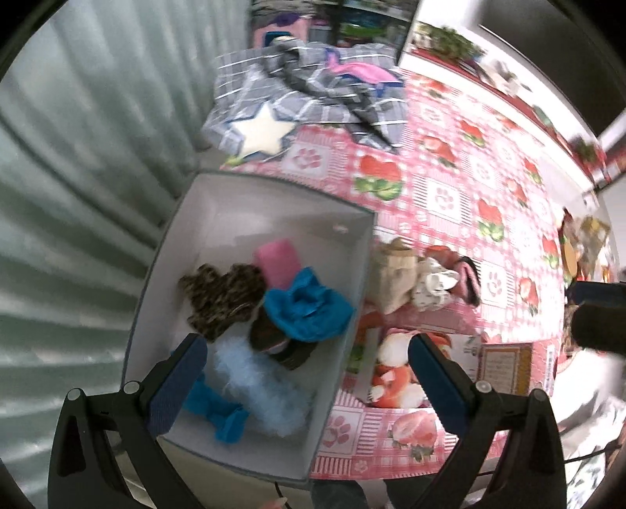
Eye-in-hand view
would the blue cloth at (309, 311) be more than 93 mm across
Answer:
no
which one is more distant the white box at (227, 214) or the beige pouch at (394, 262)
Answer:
the white box
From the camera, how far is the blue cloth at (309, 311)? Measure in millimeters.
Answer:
217 mm
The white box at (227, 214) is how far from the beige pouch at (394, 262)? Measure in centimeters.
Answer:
23 cm
